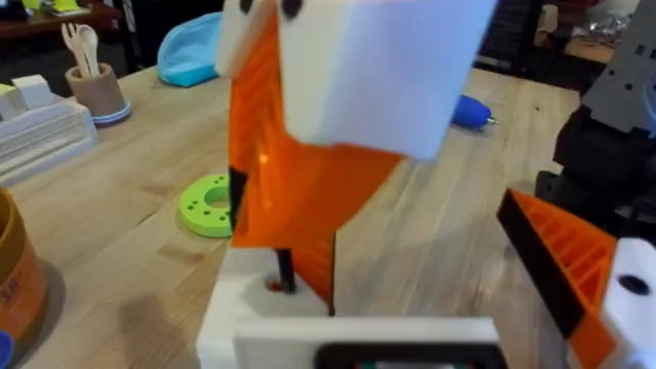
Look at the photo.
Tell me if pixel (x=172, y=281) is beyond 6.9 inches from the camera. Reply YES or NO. YES.
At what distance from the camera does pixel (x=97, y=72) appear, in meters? Around 0.525 meters.
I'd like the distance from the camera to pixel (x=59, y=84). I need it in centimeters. Around 216.9 centimeters.
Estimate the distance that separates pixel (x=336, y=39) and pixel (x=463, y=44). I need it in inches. Around 1.1 inches.
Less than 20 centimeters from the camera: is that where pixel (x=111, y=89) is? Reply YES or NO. NO.
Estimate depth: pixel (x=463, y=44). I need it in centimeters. Around 8.1 centimeters.
